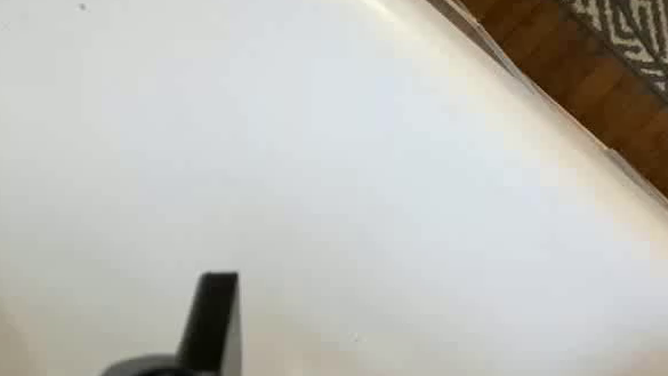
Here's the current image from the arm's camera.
How much further from the lens than the spot at pixel 112,66 is the spot at pixel 538,332, in mm?

135mm

Can you tell if the spot at pixel 380,118 is more than 300mm away from the camera? Reply YES or NO.

YES

Work out how far the spot at pixel 387,246 is from the camera's viewpoint. Use mm.

490mm

Quick one: depth of the spot at pixel 176,125, in mm?

430mm

the camera and the spot at pixel 386,168 less than 900mm apart? Reply YES or NO.

YES

